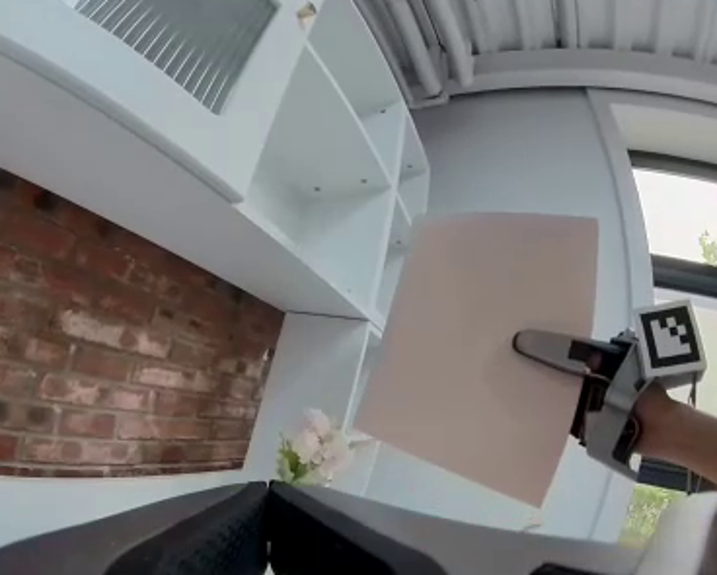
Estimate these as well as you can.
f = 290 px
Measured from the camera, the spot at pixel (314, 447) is 43.9 cm away.
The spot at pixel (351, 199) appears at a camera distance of 74.5 cm.
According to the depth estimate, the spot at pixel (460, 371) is 32.9 cm from the camera.
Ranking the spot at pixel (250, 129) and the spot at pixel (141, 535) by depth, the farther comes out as the spot at pixel (250, 129).
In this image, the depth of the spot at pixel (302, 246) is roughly 75.0 cm.
